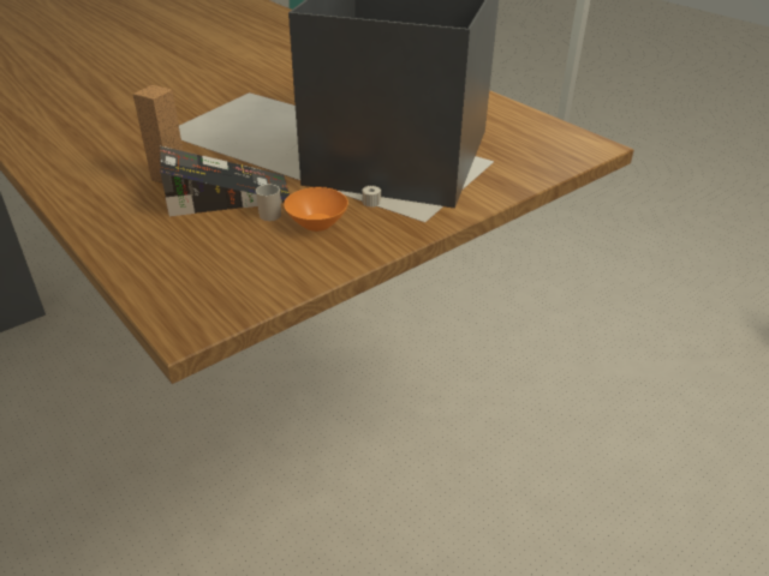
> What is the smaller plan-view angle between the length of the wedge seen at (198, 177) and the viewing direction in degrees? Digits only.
75
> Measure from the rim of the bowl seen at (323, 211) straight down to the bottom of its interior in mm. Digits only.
30
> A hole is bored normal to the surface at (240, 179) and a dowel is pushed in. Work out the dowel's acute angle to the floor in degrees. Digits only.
69
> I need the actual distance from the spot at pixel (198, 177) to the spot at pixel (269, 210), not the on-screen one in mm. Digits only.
113
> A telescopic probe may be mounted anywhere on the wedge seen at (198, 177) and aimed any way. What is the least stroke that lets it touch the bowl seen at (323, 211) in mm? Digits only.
41
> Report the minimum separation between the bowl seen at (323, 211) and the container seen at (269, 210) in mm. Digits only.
12
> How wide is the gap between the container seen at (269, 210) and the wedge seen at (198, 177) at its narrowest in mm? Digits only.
15
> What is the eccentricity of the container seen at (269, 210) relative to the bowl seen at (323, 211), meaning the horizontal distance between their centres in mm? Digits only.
72
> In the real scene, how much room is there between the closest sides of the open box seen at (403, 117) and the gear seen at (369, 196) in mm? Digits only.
6
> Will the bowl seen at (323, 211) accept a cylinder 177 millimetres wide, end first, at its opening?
No
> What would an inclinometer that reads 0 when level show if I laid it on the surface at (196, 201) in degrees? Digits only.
90
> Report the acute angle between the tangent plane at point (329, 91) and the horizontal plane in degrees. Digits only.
90
